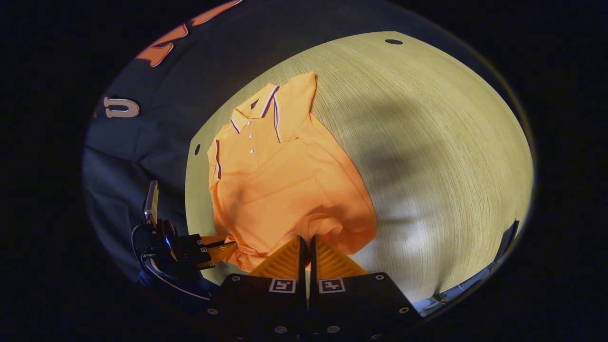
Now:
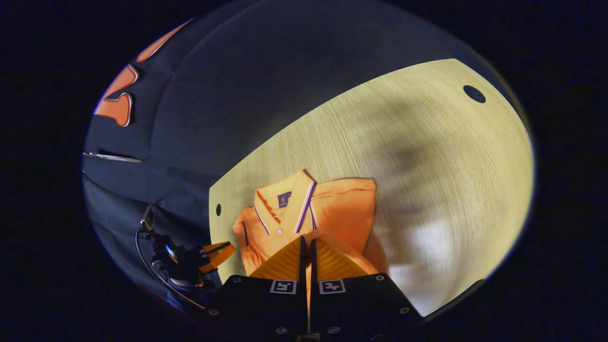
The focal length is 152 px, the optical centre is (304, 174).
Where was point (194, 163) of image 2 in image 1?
[185, 106]
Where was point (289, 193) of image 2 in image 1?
[259, 98]
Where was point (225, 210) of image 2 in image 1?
[203, 147]
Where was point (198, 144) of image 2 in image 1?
[196, 84]
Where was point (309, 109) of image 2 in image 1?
[279, 60]
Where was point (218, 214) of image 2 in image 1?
[196, 154]
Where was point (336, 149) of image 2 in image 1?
[293, 72]
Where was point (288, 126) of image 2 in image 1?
[264, 72]
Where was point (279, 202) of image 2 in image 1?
[251, 107]
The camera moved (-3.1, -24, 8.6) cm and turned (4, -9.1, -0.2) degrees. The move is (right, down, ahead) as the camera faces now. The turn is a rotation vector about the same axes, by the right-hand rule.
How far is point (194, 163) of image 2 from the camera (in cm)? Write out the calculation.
In image 1: (185, 106)
Lens distortion: too large to triangulate
Estimated depth ≈ 41.7 cm
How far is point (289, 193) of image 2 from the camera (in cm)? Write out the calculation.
In image 1: (259, 98)
Lens distortion: too large to triangulate
Estimated depth ≈ 28.3 cm
